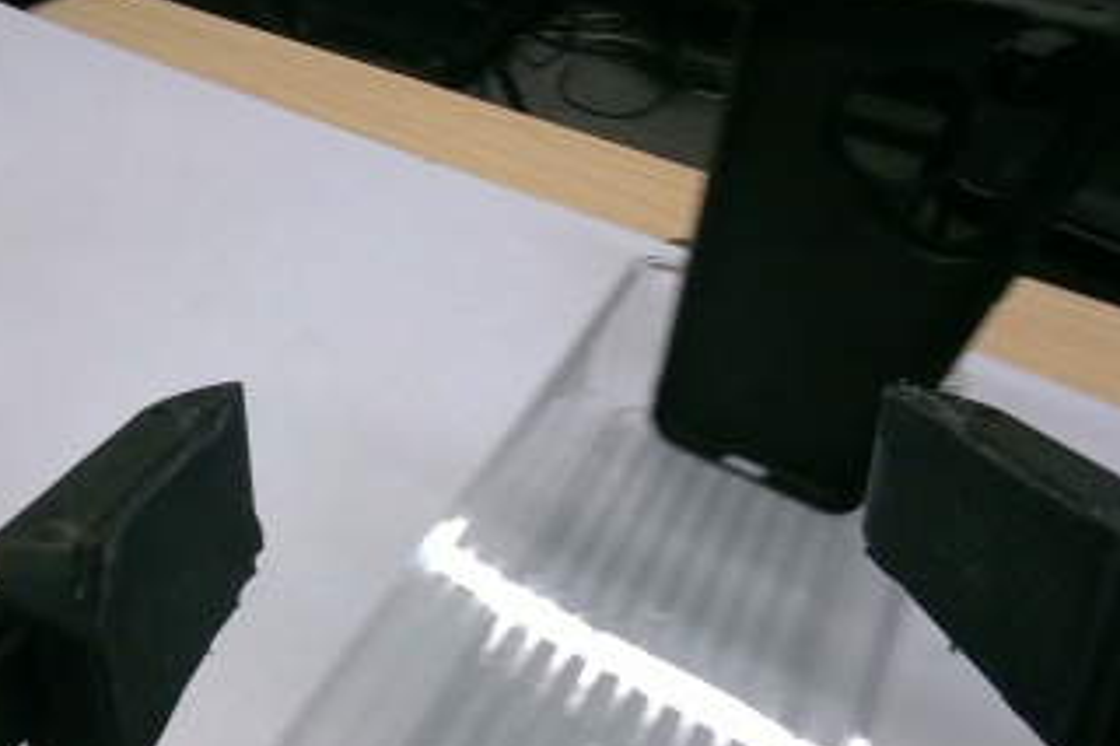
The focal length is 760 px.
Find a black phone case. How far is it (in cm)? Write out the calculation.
Pixel: (883, 229)
Opposite edges: (719, 152), (1006, 281)
Apparent size = sqrt((1006 - 719)^2 + (281 - 152)^2) = 315 px
Physical size: about 7.8 cm
Depth = focal length * physical size / apparent size = 760 * 7.8 / 315 = 18.8 cm
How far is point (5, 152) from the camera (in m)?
0.42
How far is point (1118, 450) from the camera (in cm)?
28.4
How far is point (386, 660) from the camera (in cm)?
23.2
